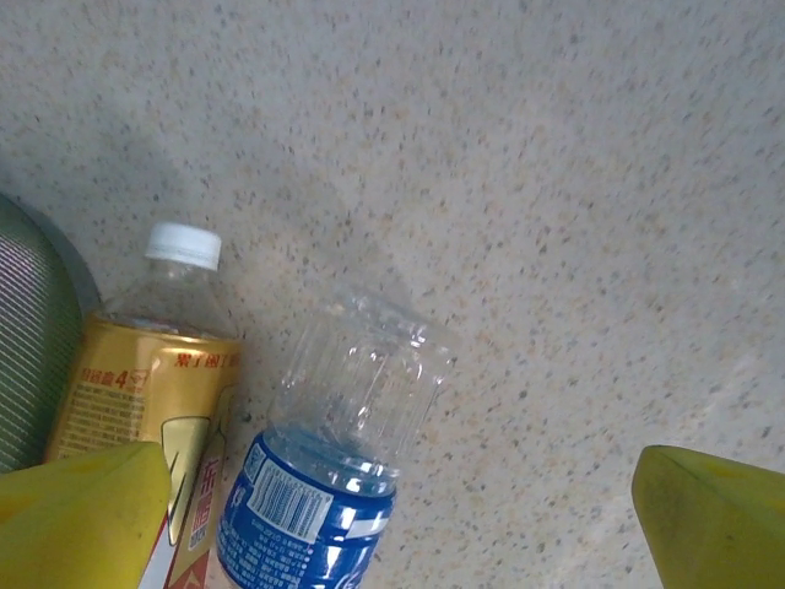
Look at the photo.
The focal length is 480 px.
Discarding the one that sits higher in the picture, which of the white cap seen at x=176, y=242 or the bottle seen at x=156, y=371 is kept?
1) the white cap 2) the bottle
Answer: 2
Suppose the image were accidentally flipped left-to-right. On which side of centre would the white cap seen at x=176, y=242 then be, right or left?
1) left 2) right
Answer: 2
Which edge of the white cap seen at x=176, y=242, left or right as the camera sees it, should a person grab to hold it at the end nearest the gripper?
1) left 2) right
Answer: 2
